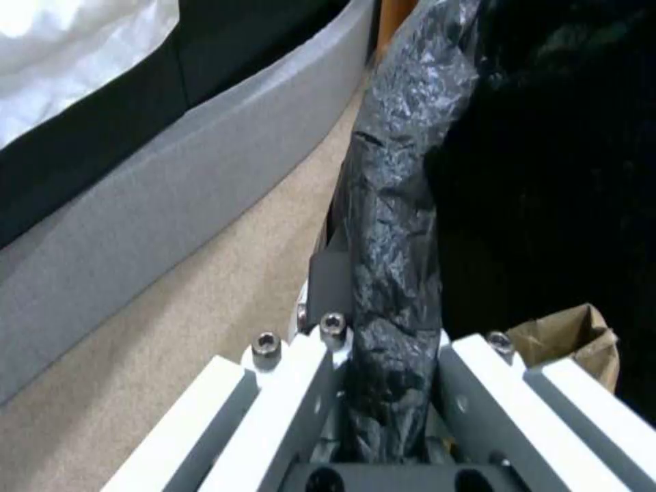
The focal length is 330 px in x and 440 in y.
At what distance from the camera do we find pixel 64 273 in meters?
0.443

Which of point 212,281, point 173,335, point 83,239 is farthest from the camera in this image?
point 212,281

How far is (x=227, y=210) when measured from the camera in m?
0.655

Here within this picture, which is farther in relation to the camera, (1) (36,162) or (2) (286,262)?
(2) (286,262)

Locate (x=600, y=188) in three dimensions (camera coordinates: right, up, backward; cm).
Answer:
(15.8, 2.4, -19.2)

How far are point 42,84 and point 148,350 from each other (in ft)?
1.005

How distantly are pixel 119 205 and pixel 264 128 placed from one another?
0.285 metres

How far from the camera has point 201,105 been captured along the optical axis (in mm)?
565

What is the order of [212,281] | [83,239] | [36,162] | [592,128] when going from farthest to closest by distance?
[212,281]
[83,239]
[36,162]
[592,128]

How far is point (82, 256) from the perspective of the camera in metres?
0.454

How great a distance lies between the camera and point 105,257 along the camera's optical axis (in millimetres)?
485

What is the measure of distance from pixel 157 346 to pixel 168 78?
0.307 metres

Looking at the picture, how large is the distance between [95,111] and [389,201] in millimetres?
446

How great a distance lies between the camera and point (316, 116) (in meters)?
0.793

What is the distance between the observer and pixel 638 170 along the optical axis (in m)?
0.176

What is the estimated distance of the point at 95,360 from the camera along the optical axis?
19.41 inches

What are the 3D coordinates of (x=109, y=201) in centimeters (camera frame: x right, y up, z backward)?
(-30.4, 4.5, -46.1)

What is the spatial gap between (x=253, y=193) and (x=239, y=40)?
22.0 centimetres

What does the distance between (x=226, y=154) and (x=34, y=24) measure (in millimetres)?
324

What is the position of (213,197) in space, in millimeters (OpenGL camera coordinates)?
(-211, 65, -615)

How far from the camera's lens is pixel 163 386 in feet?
1.576

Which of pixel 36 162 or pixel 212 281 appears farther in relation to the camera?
pixel 212 281

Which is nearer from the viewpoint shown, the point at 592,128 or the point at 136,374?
the point at 592,128
